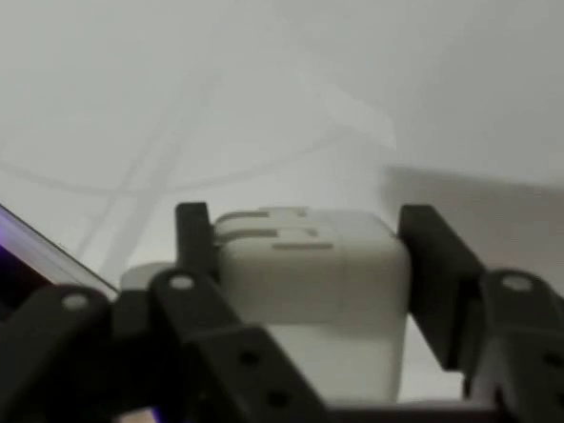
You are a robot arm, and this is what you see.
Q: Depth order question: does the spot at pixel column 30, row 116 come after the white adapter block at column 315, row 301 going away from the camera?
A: Yes.
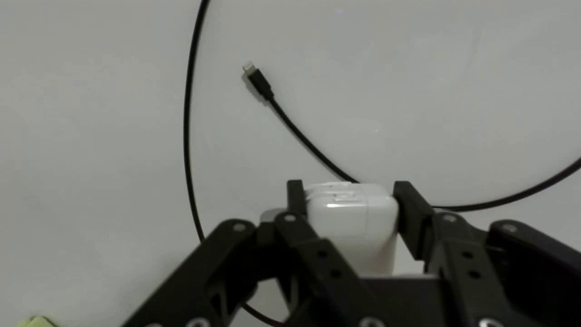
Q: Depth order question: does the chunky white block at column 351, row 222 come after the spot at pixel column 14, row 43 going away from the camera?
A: No.
